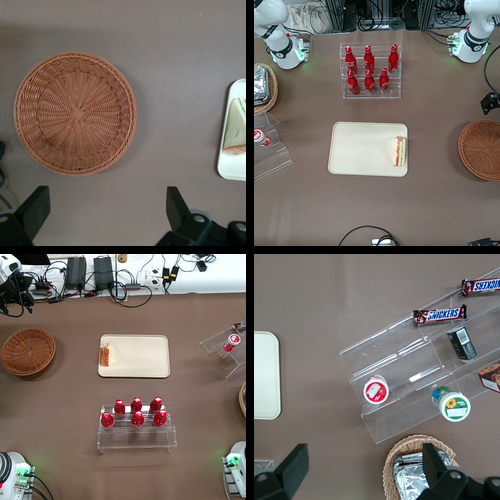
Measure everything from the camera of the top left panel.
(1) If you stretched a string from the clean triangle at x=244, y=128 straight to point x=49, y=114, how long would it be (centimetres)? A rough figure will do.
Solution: Looks like 48 centimetres.
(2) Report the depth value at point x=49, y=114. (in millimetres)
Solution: Approximately 513 millimetres.
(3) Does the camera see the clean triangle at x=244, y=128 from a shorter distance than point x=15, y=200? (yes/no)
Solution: yes
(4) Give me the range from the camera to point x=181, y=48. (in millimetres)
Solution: I'd estimate 510 millimetres.
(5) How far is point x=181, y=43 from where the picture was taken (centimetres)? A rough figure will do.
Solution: Estimated at 51 centimetres.
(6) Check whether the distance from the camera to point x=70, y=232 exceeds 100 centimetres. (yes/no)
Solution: no
